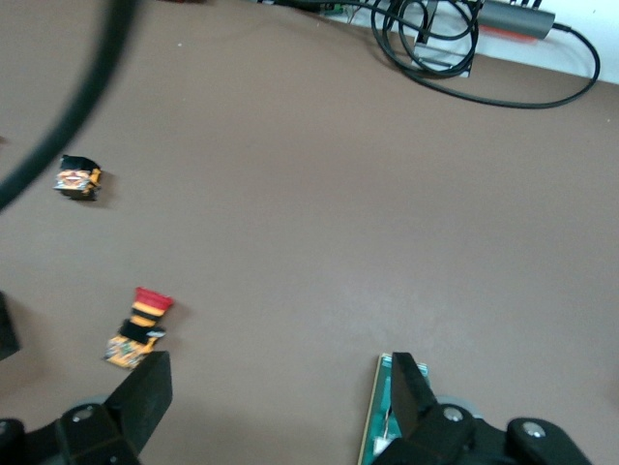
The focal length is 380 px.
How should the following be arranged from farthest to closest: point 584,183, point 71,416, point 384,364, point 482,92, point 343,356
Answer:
1. point 482,92
2. point 584,183
3. point 343,356
4. point 384,364
5. point 71,416

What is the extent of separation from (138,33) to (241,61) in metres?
0.153

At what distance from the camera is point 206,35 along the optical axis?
0.507 meters

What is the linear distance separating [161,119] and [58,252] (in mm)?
194

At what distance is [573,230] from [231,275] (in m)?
0.381

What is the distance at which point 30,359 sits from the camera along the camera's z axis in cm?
37.3

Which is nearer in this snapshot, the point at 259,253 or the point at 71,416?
the point at 71,416

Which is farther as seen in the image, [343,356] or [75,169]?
[75,169]

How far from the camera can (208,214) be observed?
0.423 metres

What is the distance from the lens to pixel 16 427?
107mm

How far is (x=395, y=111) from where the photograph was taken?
466 millimetres

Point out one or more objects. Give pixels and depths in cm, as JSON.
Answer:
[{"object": "load switch", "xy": [382, 419], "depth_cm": 32.5}]

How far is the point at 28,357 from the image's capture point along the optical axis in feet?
1.225

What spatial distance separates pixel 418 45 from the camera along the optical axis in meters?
0.495

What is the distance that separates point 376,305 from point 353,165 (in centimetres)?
16.5

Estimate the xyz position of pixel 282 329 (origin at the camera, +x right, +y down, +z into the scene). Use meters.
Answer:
(-0.030, 0.094, 0.382)

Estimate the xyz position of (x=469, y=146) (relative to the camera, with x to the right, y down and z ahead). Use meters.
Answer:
(0.189, -0.109, 0.450)

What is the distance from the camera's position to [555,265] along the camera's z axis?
402mm
